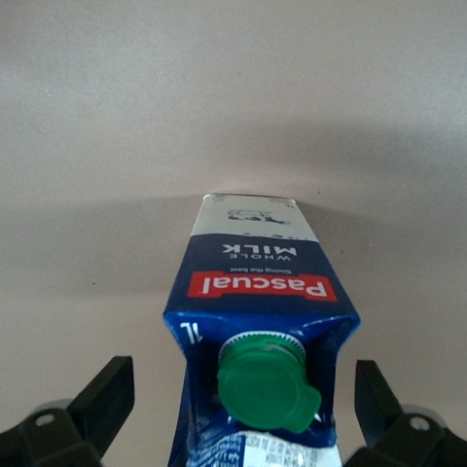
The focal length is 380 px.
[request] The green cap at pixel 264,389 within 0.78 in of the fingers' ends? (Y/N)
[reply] N
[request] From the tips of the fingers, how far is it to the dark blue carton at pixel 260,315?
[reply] 47 mm
